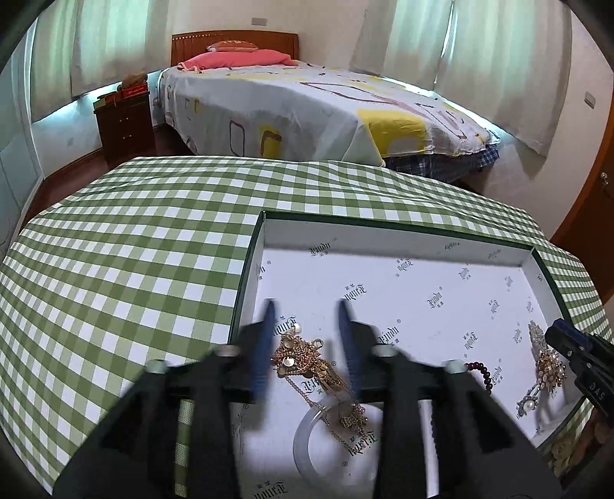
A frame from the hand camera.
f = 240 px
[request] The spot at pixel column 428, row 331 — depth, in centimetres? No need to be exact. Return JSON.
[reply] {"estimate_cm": 15}
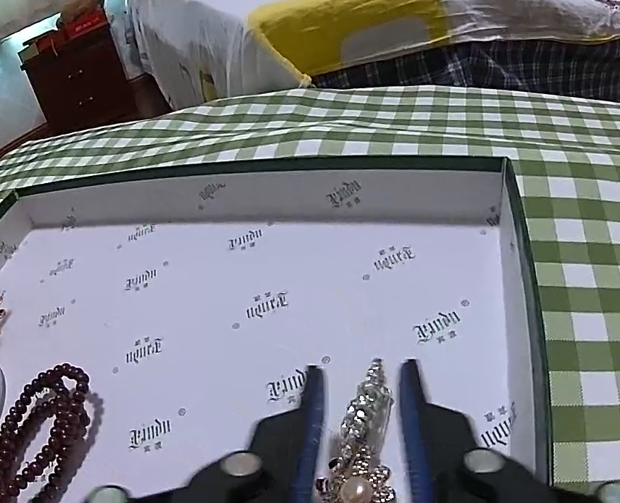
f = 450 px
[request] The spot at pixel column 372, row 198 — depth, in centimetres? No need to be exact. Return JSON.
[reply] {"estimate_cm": 21}
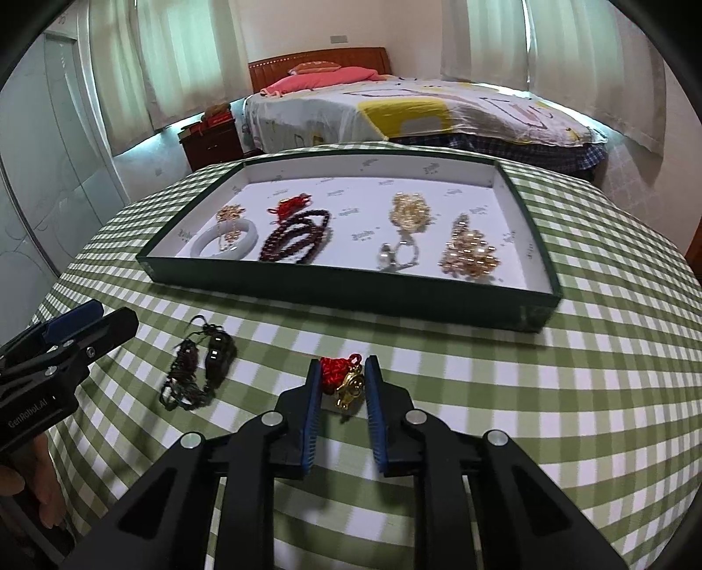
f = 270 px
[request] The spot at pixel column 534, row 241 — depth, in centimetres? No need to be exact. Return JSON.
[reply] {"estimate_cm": 15}
